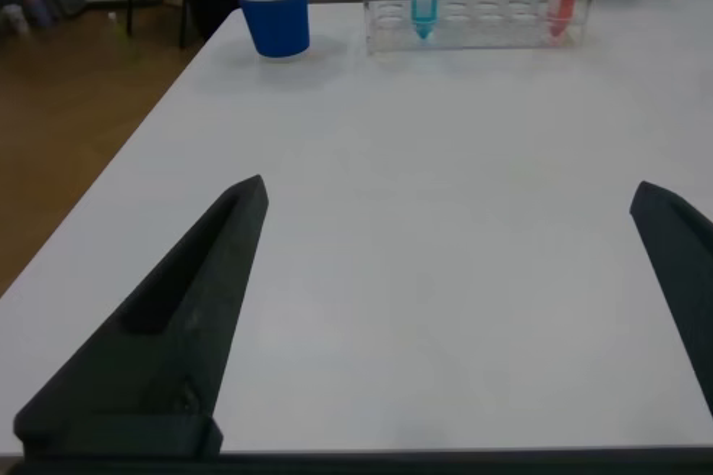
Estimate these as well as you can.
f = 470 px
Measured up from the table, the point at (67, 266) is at 0.0 inches.
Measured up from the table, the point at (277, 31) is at 1.4 inches.
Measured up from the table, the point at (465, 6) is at 1.6 inches.
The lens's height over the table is 8.8 inches.
